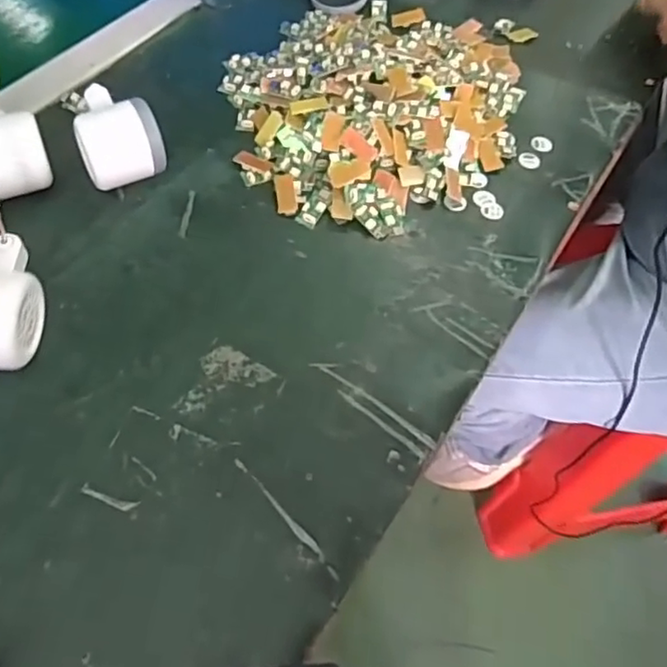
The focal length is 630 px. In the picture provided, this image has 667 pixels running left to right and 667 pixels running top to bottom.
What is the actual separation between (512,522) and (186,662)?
823 mm

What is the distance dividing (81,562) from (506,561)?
0.865m

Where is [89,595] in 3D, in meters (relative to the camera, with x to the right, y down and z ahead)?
(-0.128, 0.133, 0.337)

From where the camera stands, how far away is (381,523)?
0.372 meters

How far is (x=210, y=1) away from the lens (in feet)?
1.858

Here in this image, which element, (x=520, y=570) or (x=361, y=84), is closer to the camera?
(x=361, y=84)

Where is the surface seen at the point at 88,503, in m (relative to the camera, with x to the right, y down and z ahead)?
(-0.138, 0.093, 0.355)

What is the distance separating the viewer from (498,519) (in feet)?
3.574

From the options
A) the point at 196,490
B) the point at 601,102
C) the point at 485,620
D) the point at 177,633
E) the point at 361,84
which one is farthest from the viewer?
the point at 485,620

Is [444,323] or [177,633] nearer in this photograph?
[177,633]

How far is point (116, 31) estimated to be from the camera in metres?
0.534

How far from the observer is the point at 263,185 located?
0.474 metres

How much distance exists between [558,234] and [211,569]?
0.331m

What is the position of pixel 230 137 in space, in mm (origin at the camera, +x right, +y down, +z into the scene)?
(-86, -163, 494)

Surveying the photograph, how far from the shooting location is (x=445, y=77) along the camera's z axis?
50.7 cm

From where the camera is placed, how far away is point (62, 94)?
48.4 cm

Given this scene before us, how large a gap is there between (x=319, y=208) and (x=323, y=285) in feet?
0.214

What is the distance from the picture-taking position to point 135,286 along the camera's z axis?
422 mm

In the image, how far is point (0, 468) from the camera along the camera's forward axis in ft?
1.172

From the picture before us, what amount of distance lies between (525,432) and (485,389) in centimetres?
26.5

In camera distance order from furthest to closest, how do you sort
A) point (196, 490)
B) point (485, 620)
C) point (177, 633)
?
point (485, 620) → point (196, 490) → point (177, 633)

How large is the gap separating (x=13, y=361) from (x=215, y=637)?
0.186 meters

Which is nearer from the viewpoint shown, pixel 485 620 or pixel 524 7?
pixel 524 7
